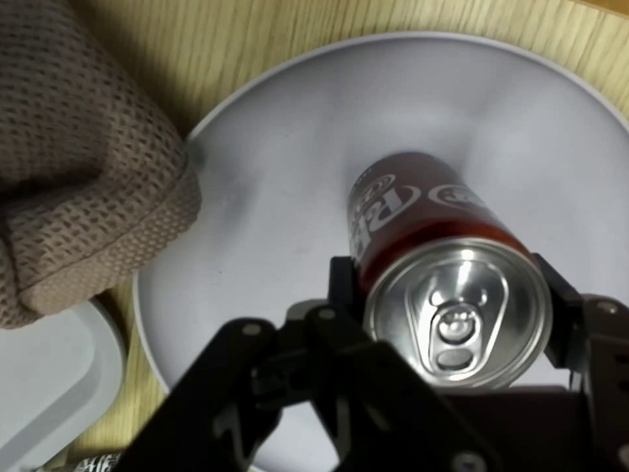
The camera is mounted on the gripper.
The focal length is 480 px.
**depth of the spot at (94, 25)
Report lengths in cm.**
Looks like 20.3 cm.

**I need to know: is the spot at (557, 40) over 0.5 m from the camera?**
No.

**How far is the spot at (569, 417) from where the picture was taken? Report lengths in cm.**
About 8.4 cm.

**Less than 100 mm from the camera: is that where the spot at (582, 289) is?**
No.

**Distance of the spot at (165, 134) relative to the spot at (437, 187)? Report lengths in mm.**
About 107 mm.

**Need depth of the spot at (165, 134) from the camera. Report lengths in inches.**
Roughly 7.5 in from the viewpoint.

